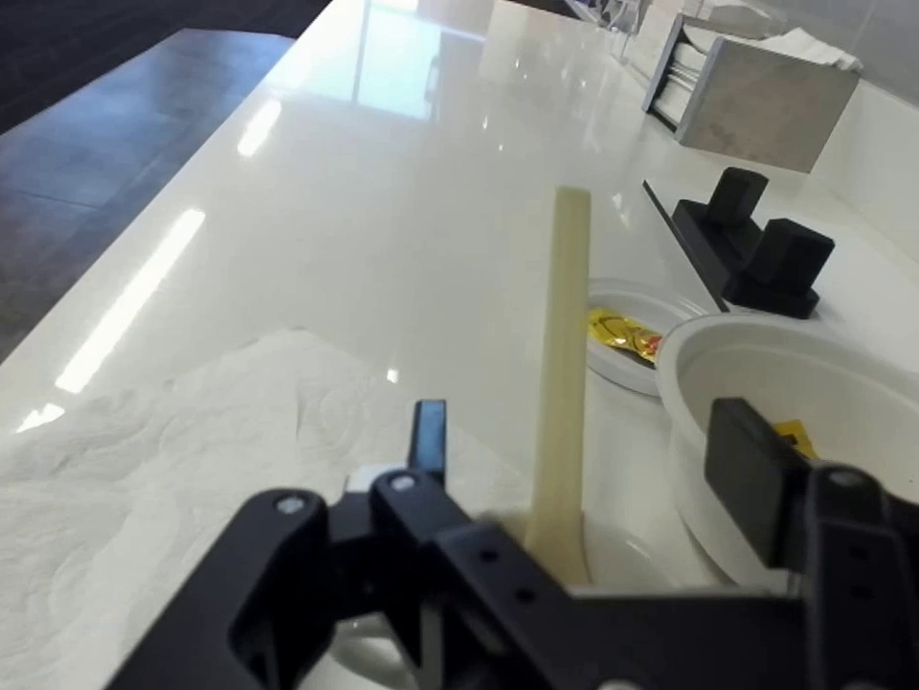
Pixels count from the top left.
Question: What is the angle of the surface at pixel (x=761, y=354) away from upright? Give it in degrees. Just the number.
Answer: 22

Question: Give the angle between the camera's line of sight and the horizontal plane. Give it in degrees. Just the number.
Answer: 33

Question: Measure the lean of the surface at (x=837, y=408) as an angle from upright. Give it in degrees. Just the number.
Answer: 17

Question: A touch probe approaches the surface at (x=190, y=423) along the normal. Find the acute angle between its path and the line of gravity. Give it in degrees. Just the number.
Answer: 1

